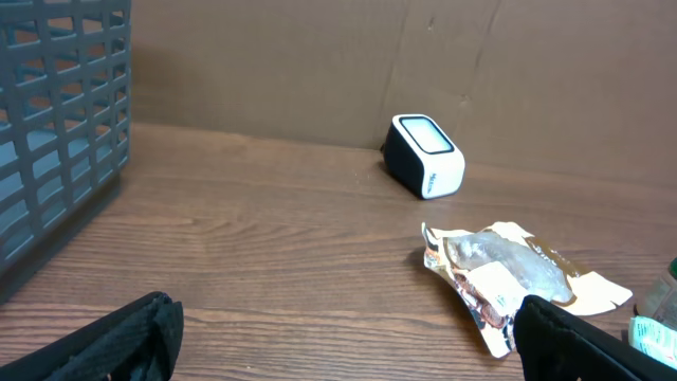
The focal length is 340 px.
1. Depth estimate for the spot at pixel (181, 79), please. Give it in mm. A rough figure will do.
The camera is 554 millimetres from the spot at pixel (181, 79).
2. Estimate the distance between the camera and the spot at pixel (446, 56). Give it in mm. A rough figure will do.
About 569 millimetres.
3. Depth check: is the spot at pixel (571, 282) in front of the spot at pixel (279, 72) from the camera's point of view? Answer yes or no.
Yes
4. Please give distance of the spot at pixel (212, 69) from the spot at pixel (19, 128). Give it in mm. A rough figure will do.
I'd say 357 millimetres.
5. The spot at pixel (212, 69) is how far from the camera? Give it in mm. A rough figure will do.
550 millimetres or so.
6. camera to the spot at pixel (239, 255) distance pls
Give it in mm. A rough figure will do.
Around 346 millimetres.
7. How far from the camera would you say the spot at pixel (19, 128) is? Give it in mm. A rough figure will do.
It's roughly 228 millimetres from the lens.
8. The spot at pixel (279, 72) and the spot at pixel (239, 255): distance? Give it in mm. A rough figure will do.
The distance is about 336 millimetres.
